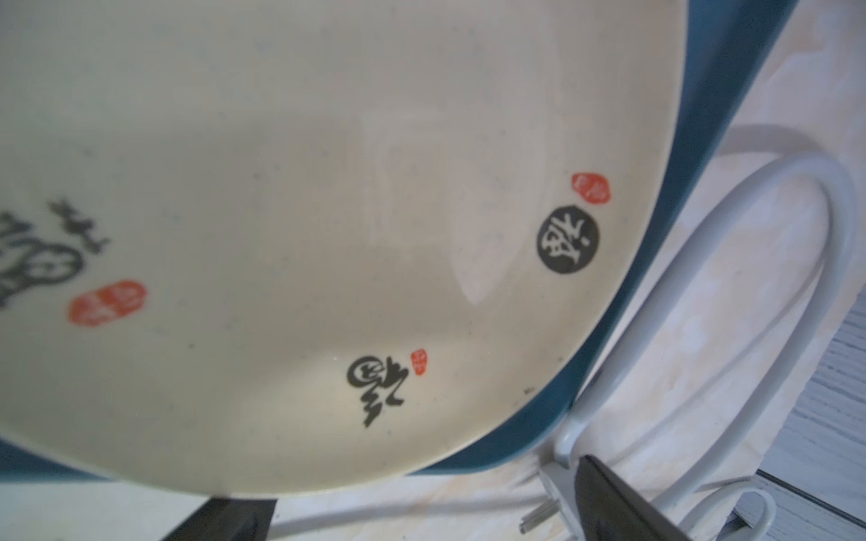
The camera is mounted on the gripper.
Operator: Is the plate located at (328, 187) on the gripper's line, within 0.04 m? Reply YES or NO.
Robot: NO.
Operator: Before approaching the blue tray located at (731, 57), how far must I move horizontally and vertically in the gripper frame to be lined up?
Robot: Move 8.1 cm to the right and 10.2 cm up.
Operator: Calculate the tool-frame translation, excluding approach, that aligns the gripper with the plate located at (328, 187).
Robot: Aligning the claw with the plate located at (328, 187) in the end effector's frame takes 2.6 cm to the left and 7.3 cm up.
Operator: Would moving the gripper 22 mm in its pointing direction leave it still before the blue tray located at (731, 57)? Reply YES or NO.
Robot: YES.
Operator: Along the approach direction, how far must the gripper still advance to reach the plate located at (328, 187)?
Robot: Approx. 1.5 cm.
